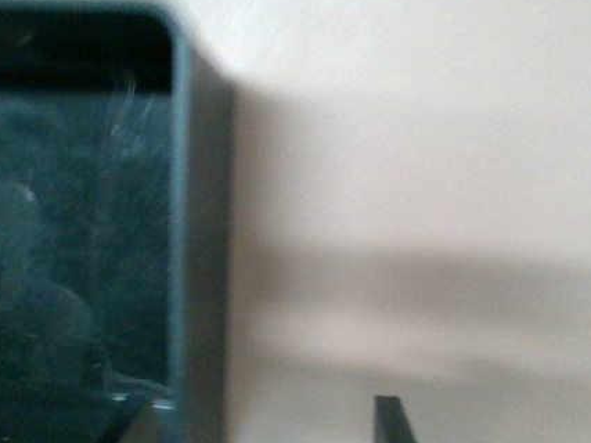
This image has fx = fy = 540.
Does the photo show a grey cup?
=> No.
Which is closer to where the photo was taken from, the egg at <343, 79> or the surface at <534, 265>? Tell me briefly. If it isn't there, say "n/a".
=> n/a
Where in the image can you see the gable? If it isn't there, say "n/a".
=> n/a
Which one is closer up, the box at <198, 308> or the surface at <226, 356>? Use a full sentence. If it isn't there, say "n/a".
=> Of the two, the box at <198, 308> and the surface at <226, 356>, the one nearest the camera is the box at <198, 308>.
What's the spatial distance between the surface at <454, 151> and the surface at <528, 428>? Use a full sentence.
=> Taking depth into account, the surface at <454, 151> and the surface at <528, 428> are 0.147 meters apart.
